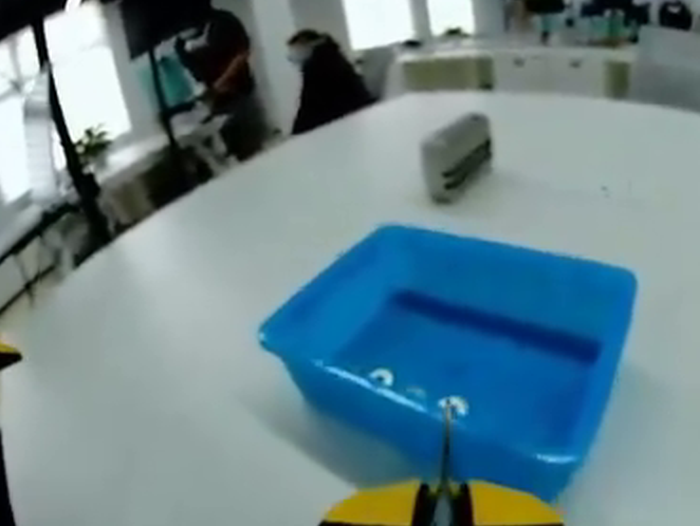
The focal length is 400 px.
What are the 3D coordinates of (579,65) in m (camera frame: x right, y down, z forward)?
(1.297, -1.225, 1.909)

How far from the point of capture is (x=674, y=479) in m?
0.119

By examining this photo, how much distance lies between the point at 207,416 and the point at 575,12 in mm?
5416

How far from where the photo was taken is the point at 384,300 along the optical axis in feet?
0.911

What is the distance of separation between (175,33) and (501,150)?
158.9cm

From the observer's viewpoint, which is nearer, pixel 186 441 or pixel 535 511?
pixel 535 511

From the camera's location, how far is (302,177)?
608 millimetres

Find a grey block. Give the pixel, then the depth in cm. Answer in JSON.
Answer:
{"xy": [456, 156], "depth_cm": 39.3}

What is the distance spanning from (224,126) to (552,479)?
8.048 ft

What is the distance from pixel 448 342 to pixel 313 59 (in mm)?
1858

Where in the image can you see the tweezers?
(444, 456)

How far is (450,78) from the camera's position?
307.0 centimetres

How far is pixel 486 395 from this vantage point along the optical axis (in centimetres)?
19.7

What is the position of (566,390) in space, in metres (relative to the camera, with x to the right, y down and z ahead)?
(0.112, 0.068, 0.182)

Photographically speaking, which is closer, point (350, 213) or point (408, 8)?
point (350, 213)

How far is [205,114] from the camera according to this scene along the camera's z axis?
7.210ft

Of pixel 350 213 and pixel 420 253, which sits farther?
pixel 350 213

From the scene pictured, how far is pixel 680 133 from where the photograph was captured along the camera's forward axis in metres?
0.480

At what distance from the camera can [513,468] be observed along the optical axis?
0.130m
